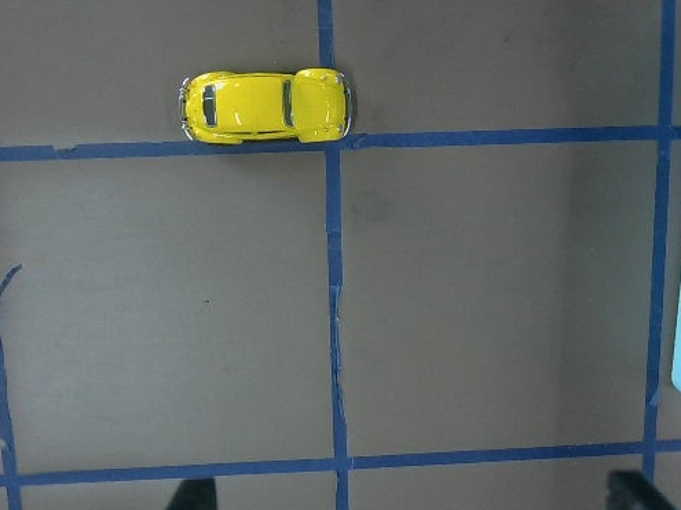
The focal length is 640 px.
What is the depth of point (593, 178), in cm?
45.9
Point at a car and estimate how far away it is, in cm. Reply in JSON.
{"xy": [227, 109], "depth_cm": 40.5}
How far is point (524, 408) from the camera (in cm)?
48.5
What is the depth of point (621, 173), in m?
0.46
